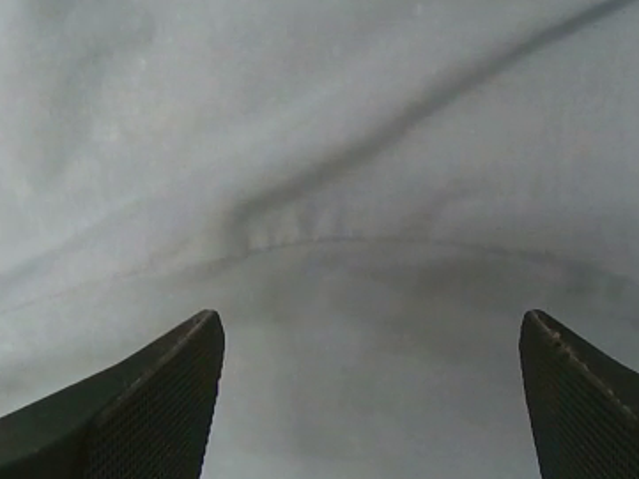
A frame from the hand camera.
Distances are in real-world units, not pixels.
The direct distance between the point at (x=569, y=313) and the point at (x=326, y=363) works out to 6.4 centimeters.
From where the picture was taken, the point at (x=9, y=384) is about 19.8 centimeters away.
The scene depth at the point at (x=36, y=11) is 15.7 centimeters.
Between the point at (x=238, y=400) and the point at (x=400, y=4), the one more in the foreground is the point at (x=400, y=4).
